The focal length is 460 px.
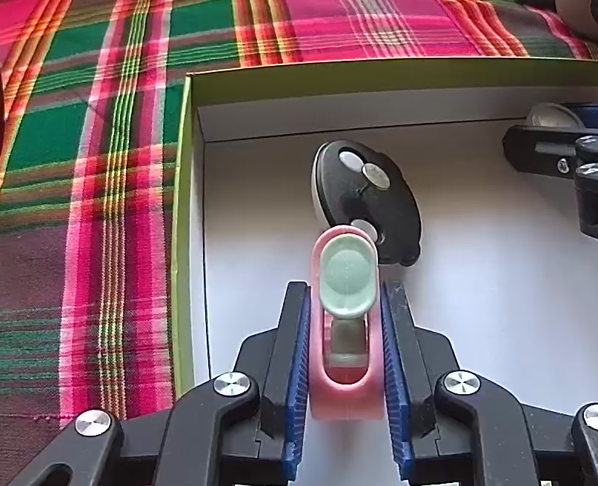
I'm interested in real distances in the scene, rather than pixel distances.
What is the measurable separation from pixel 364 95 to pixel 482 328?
94mm

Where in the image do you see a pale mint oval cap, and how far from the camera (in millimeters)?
(349, 273), 118 millimeters

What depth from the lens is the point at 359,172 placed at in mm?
139

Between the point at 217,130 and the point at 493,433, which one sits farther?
the point at 217,130

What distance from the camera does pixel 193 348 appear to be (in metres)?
0.118

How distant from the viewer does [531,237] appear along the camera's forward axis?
15.3cm

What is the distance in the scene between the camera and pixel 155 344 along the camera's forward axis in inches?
5.32

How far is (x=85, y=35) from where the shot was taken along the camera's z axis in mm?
222

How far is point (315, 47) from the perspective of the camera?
211mm

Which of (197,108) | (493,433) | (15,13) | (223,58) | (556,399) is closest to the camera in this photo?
(493,433)

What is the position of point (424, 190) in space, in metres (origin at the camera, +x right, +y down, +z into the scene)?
(0.046, -0.019, 0.163)

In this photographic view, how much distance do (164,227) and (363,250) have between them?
75 millimetres

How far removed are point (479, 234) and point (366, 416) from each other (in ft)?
0.265

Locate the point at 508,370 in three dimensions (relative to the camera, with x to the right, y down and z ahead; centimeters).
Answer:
(6.4, 4.2, 12.8)

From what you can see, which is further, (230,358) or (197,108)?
(197,108)

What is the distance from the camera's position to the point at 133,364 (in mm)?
132

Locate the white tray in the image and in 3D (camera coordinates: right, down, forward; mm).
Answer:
(491, 343), at (60, 33, 133)

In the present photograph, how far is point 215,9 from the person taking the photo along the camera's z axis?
23.1 cm

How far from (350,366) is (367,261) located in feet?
0.094
